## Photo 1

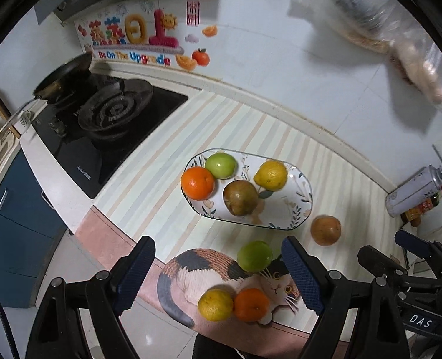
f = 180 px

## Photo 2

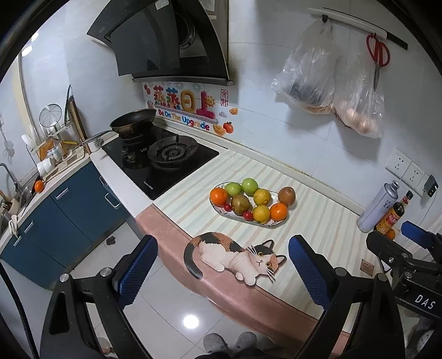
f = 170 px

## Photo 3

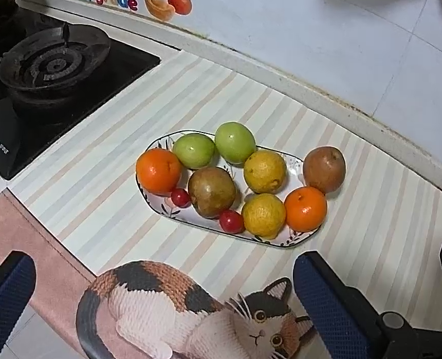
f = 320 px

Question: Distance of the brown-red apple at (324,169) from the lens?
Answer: 16.1 in

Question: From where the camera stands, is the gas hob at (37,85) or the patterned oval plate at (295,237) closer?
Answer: the patterned oval plate

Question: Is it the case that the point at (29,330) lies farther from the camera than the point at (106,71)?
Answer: yep

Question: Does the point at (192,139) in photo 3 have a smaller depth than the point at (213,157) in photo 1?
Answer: nope

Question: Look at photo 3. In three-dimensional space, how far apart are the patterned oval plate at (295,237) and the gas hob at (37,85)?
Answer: 20.7 in

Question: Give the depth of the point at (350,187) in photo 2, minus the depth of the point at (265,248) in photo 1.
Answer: 10.3 in

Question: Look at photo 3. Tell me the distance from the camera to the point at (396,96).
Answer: 18.8 in

